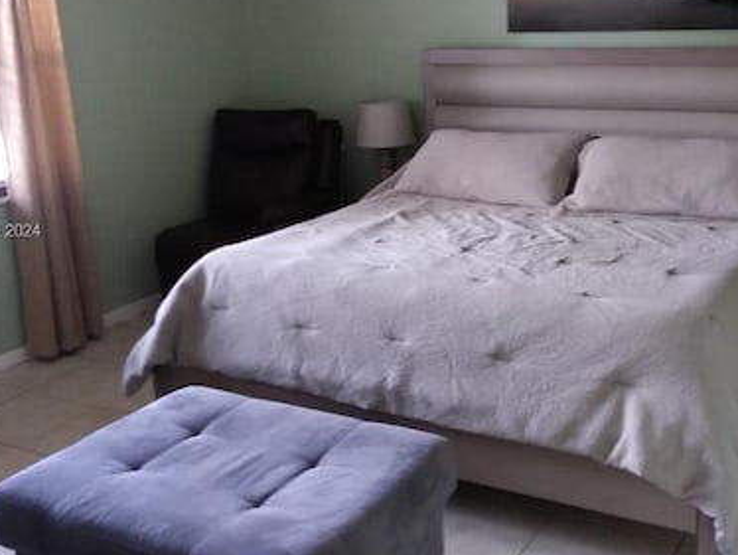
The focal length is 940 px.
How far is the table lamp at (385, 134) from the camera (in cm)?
439.8
